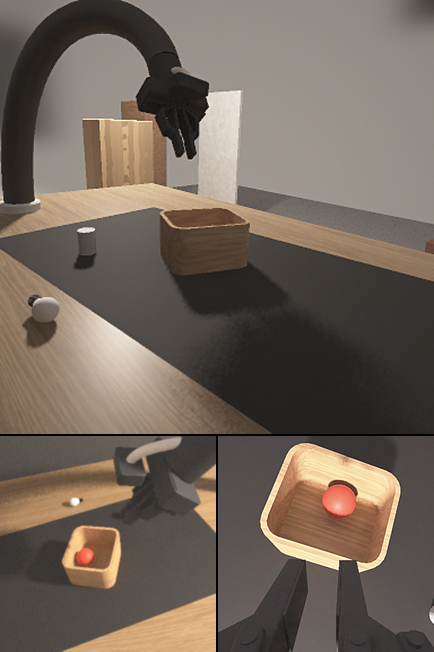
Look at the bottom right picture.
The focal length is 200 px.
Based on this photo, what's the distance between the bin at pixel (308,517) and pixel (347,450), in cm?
About 12.3 centimeters
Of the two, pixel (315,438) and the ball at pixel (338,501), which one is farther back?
Pixel (315,438)
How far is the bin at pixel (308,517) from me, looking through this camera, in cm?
About 26.9 centimeters
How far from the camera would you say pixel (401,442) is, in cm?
About 30.8 centimeters
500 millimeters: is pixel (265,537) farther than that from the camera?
No
